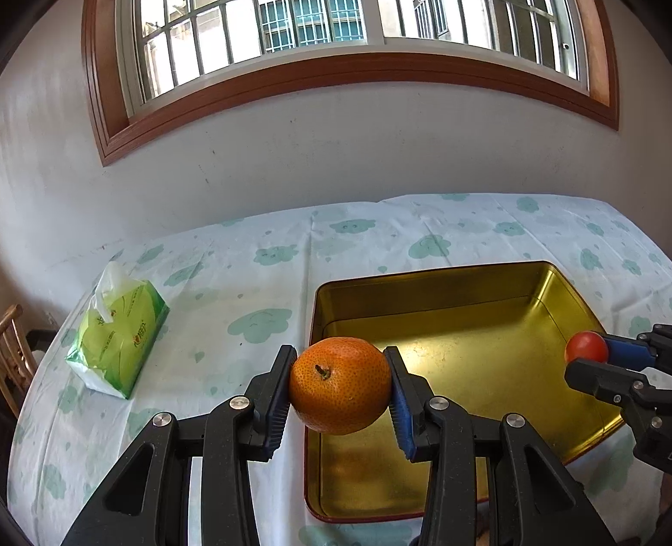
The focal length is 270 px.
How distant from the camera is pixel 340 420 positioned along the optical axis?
8.3 centimetres

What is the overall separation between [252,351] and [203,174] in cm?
50.1

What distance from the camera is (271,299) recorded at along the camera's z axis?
0.286 m

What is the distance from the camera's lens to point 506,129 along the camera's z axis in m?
0.457

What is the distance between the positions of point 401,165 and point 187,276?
0.473m

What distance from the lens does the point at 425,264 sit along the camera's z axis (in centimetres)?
30.1

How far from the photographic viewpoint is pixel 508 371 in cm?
17.6

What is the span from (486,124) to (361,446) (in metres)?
0.635

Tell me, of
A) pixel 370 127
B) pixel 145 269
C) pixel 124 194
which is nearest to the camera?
pixel 145 269

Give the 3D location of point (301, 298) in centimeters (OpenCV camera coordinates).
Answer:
(-3.7, 2.7, 28.0)

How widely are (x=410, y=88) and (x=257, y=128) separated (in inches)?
12.98

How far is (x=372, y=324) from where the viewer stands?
239 millimetres

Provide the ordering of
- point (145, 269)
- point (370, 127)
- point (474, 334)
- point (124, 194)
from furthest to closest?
1. point (124, 194)
2. point (370, 127)
3. point (145, 269)
4. point (474, 334)

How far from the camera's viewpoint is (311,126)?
1.614 ft

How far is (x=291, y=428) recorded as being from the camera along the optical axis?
0.167 m

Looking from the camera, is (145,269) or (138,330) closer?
(138,330)

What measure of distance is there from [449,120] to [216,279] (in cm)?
54.3

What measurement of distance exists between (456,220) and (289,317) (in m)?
0.292

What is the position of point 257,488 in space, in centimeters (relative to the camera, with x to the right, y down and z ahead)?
(-5.4, 14.6, 13.0)

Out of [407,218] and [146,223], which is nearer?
[407,218]

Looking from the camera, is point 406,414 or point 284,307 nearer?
point 406,414

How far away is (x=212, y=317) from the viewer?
275 millimetres

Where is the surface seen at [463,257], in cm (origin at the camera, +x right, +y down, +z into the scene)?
(15.9, -2.0, 30.3)
